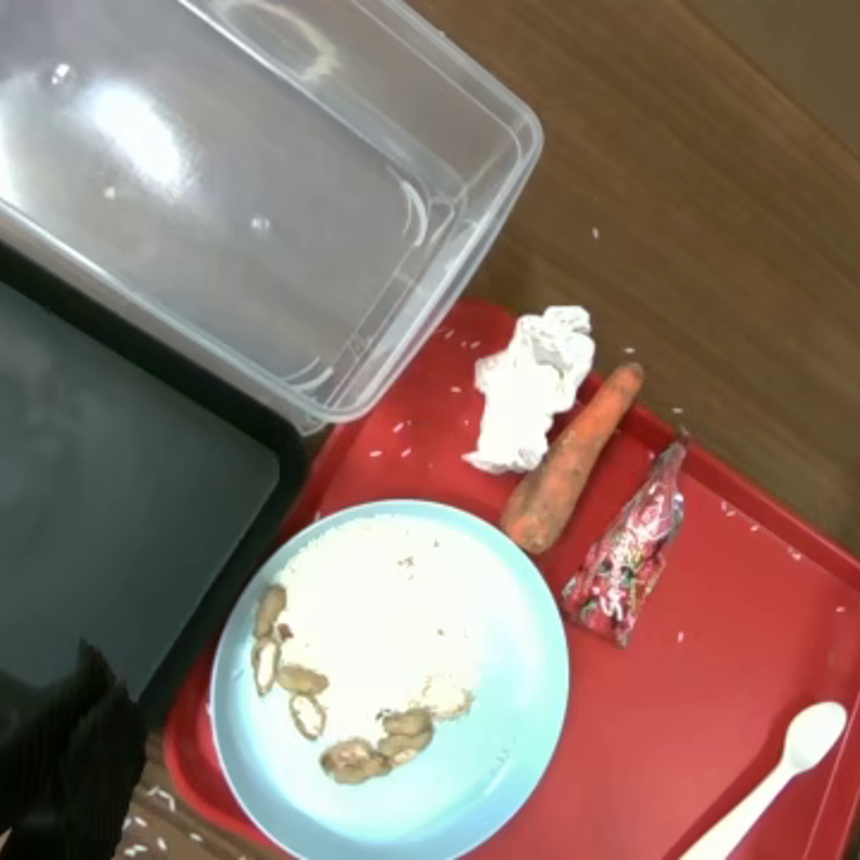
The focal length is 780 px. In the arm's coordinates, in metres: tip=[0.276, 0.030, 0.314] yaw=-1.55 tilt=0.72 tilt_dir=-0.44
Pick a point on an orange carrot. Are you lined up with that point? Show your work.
Orange carrot: pixel (538, 512)
Spot straight below the gripper: (278, 599)
Offset right in the image: about 0.131 m
Offset up in the image: about 0.047 m
Image right, in the arm's axes = (cos(yaw), sin(yaw)) = (cos(-1.55), sin(-1.55)) = (0.021, -1.000)
Image up, in the arm's axes = (-sin(yaw), cos(yaw)) = (1.000, 0.021)
Move = offset right * image right + offset up * image up = 0.131 * (0.021, -1.000) + 0.047 * (1.000, 0.021) = (0.050, -0.130) m
New position = tip + move = (0.276, 0.030) + (0.050, -0.130) = (0.326, -0.100) m
Distance to move = sqrt(0.050^2 + (-0.130)^2) = 0.139 m
Lined up (within 0.02 m)? 0.139 >= 0.02, so no
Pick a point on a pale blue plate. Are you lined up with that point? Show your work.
Pale blue plate: pixel (421, 813)
Spot straight below the gripper: (278, 599)
Offset right in the image: about 0.079 m
Offset up in the image: about -0.110 m
Image right, in the arm's axes = (cos(yaw), sin(yaw)) = (cos(-1.55), sin(-1.55)) = (0.021, -1.000)
Image up, in the arm's axes = (-sin(yaw), cos(yaw)) = (1.000, 0.021)
Move = offset right * image right + offset up * image up = 0.079 * (0.021, -1.000) + (-0.110) * (1.000, 0.021) = (-0.108, -0.081) m
New position = tip + move = (0.276, 0.030) + (-0.108, -0.081) = (0.168, -0.051) m
Distance to move = sqrt((-0.108)^2 + (-0.081)^2) = 0.135 m
Lined up (within 0.02 m)? 0.135 >= 0.02, so no
